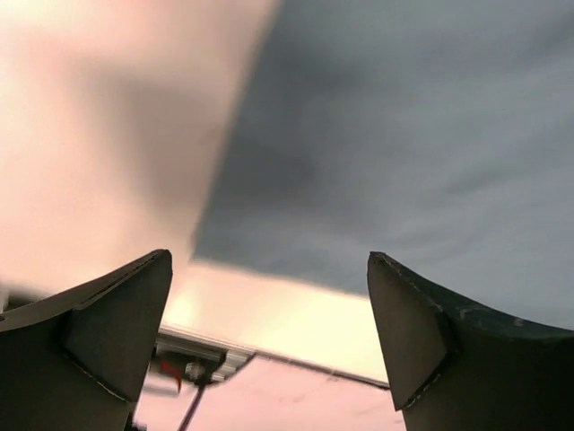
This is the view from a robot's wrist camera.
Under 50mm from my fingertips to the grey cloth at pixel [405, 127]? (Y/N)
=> N
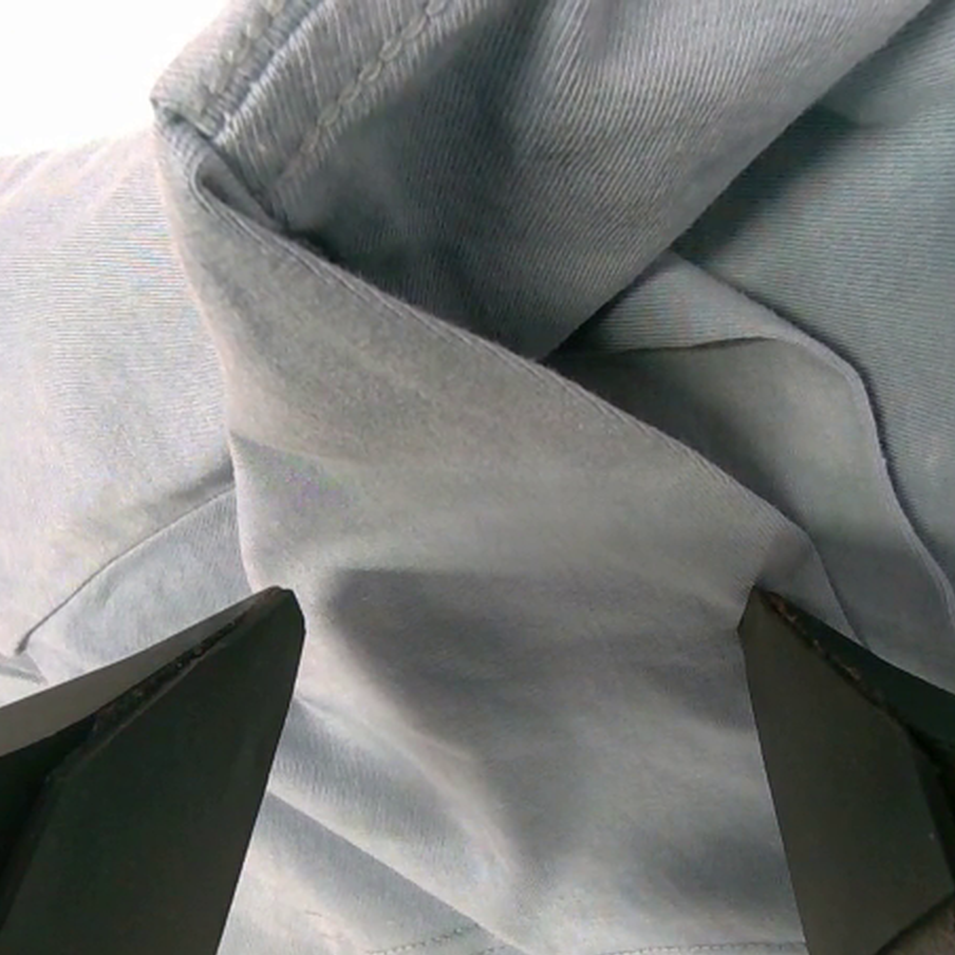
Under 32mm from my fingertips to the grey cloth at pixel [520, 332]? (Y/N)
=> N
